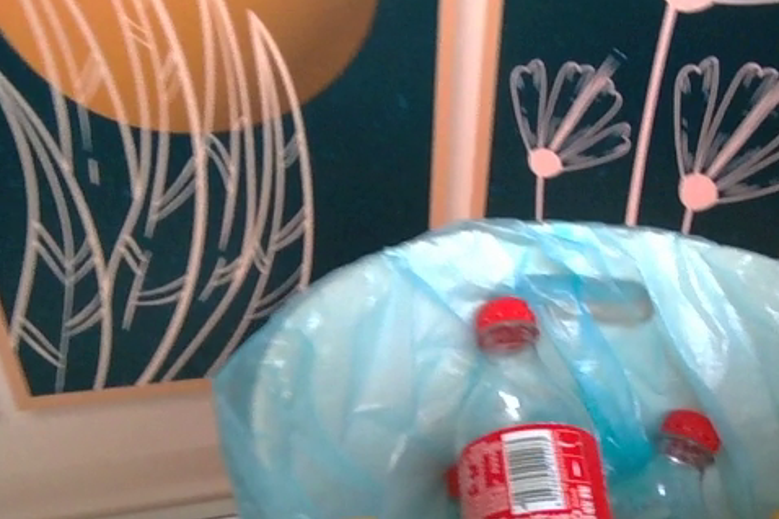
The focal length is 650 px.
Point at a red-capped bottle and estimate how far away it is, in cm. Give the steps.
Position in the image: (528, 451)
Edges: (458, 459), (598, 455)
Span in pixels = √((598 − 458)² + (459 − 455)²) = 140 px
Physical span ≈ 5.8 cm
Distance from the camera = focal length × physical span / span in pixels = 650 × 5.8 / 140 = 26.9 cm
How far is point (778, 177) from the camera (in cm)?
56.2
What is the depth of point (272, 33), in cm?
40.4
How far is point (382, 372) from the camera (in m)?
0.296
